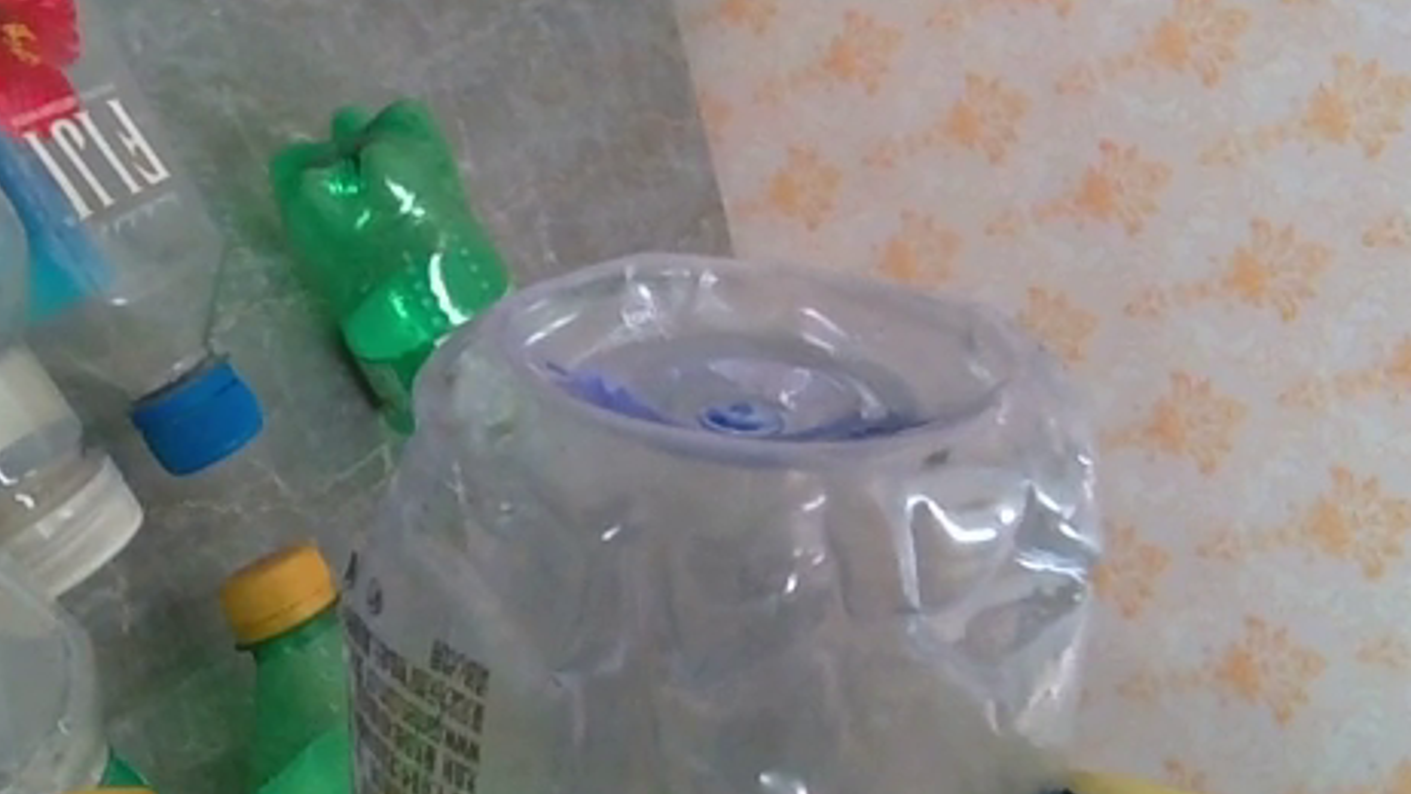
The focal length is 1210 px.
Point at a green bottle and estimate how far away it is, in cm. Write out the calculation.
Position in the image: (392, 242)
Edge pixels: (321, 302), (470, 212)
Apparent size = sqrt((470 - 321)^2 + (302 - 212)^2) = 174 px
Real size: about 5.8 cm
Depth = focal length * real size / apparent size = 1210 * 5.8 / 174 = 40.3 cm
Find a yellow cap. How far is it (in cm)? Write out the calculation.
Position in the image: (282, 590)
Edge pixels: (227, 617), (327, 572)
Apparent size = sqrt((327 - 227)^2 + (617 - 572)^2) = 110 px
Real size: about 2.9 cm
Depth = focal length * real size / apparent size = 1210 * 2.9 / 110 = 31.9 cm
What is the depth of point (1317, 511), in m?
0.642
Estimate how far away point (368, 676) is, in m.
0.090
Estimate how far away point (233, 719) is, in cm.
34.6
